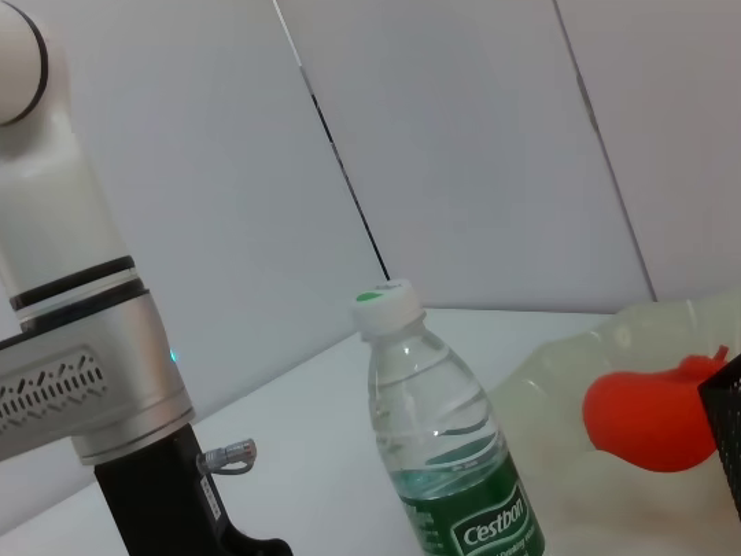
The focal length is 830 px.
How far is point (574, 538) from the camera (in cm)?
45.9
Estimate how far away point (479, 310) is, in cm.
92.8
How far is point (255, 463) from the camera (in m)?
0.76
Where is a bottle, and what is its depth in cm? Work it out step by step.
Location: (452, 494)
Edges: (391, 480), (502, 433)
Apparent span = √((502 − 391)² + (480 − 433)²) = 121 px
Actual span ≈ 5.8 cm
Depth = focal length × actual span ÷ apparent span = 830 × 5.8 ÷ 121 = 39.8 cm
